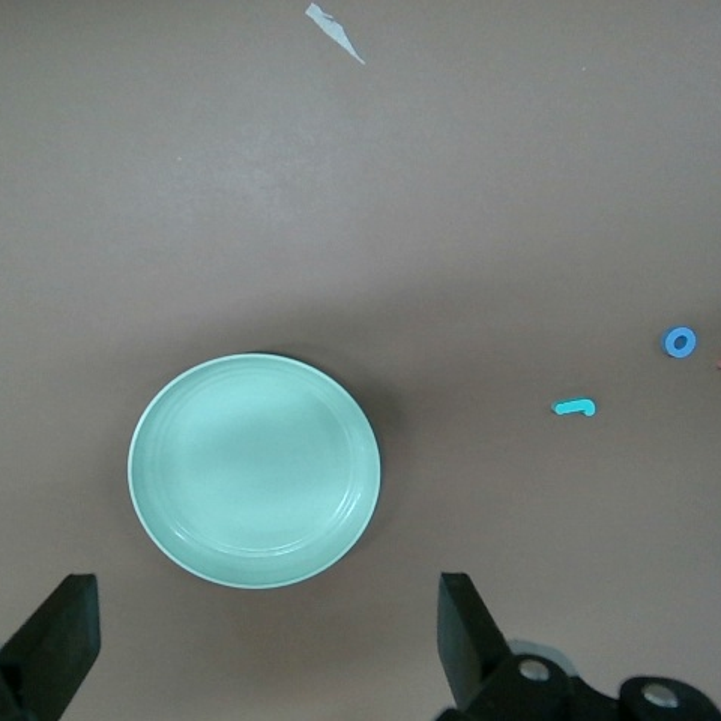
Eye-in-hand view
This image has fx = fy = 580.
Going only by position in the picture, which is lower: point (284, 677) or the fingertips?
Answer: point (284, 677)
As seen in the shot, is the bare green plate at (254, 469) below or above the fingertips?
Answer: above
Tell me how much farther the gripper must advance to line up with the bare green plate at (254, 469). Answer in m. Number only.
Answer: 0.312
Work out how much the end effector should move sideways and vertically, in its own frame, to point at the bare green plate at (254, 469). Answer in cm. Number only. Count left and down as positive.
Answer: +3.3, +5.0
